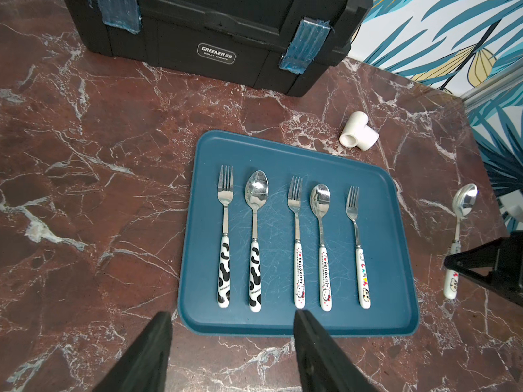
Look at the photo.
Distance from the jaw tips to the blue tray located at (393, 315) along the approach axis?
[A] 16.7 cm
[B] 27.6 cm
[A]
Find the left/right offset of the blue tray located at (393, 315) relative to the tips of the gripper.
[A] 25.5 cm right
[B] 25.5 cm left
[A]
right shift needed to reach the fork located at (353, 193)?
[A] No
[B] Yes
[B]
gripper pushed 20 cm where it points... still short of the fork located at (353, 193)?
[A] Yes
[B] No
[A]
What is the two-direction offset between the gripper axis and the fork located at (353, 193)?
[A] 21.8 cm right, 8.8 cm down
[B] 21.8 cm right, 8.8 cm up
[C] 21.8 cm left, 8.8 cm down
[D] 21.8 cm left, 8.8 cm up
[A]
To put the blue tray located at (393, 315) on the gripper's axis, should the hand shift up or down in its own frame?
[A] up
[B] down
[B]
